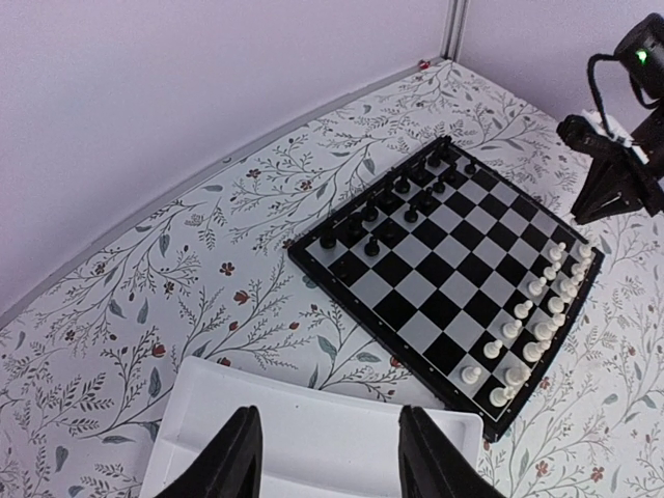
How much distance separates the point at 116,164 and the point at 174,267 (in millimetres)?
155

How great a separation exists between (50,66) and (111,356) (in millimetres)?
311

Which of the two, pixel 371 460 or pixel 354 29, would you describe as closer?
pixel 371 460

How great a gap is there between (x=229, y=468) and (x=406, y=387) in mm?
267

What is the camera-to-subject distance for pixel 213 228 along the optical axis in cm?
40.8

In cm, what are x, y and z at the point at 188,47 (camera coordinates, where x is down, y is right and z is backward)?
(-23.0, -16.5, -34.9)

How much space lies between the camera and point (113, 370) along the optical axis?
30.9 centimetres

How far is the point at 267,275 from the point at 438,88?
457 millimetres

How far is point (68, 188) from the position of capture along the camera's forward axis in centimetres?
35.0

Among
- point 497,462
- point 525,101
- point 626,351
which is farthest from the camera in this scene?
point 525,101

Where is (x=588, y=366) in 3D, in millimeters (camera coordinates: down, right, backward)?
(133, 282, -298)

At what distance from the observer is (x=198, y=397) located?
29.6cm

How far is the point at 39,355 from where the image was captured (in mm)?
312

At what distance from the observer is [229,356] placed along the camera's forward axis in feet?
1.058

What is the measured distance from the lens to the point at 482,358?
0.978 feet

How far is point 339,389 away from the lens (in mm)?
304

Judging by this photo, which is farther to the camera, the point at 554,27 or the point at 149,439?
the point at 554,27
